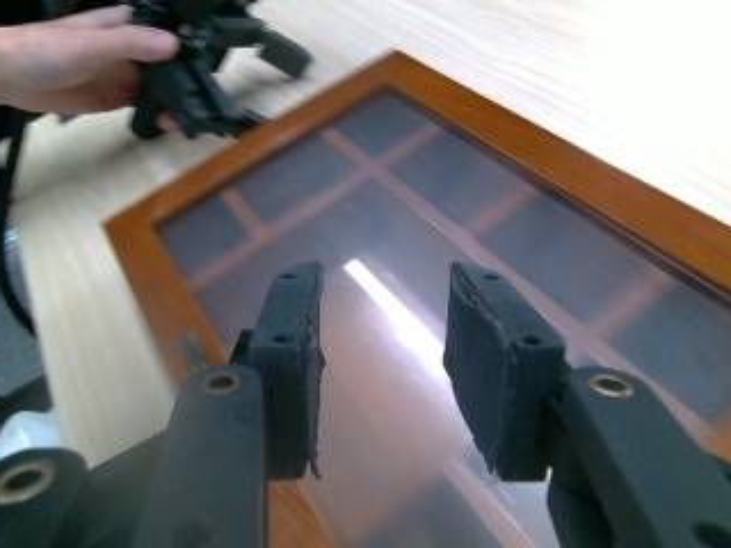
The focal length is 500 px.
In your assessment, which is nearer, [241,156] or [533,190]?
[533,190]

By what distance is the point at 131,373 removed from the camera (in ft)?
0.891

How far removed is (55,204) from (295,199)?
0.238 metres

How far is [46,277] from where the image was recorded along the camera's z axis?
331 mm

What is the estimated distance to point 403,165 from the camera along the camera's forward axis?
0.867 ft

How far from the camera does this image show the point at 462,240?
0.752 feet

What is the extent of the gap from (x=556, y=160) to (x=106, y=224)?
230 mm

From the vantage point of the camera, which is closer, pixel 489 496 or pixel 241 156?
pixel 489 496

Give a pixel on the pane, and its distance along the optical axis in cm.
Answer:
[407, 297], 22.0 cm

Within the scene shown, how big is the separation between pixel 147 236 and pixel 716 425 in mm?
248

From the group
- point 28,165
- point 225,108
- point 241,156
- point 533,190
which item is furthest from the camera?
point 28,165

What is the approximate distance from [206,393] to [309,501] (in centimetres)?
12.1

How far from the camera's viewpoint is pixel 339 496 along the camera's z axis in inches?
6.87

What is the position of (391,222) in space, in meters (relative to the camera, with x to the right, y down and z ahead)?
(0.013, -0.025, 0.245)

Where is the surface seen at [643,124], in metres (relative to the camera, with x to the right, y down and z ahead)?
(0.166, -0.090, 0.304)

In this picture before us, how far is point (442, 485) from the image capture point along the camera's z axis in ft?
0.563

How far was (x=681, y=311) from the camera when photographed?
17.9 cm

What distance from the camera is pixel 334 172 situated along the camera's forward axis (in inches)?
10.65
